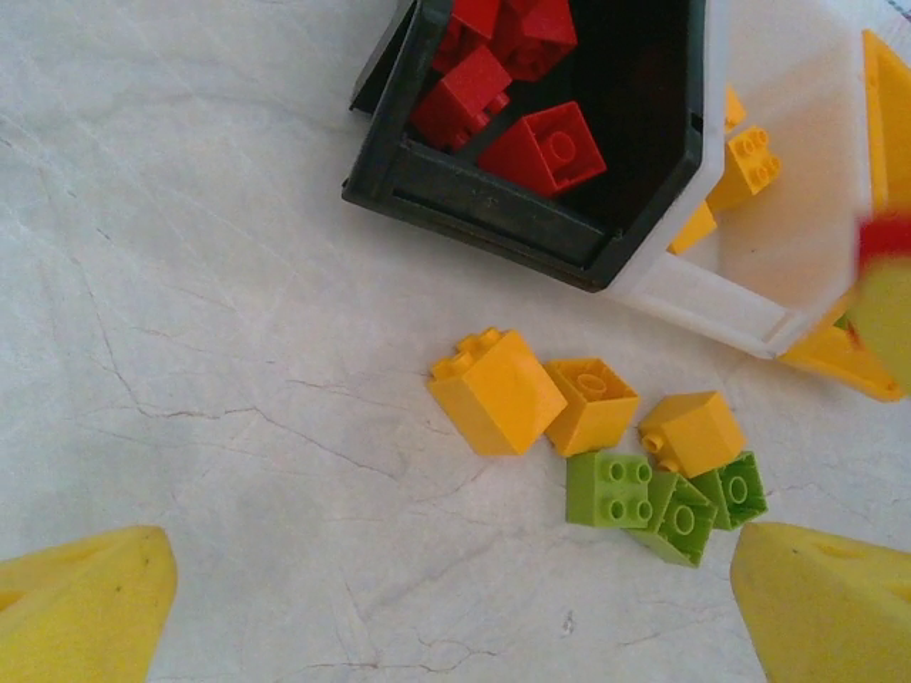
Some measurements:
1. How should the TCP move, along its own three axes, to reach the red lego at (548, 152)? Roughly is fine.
right: 4 centimeters, up: 4 centimeters, forward: 17 centimeters
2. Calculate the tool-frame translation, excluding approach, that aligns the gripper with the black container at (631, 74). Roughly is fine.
right: 8 centimeters, up: 7 centimeters
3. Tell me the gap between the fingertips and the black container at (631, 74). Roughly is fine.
roughly 24 centimeters
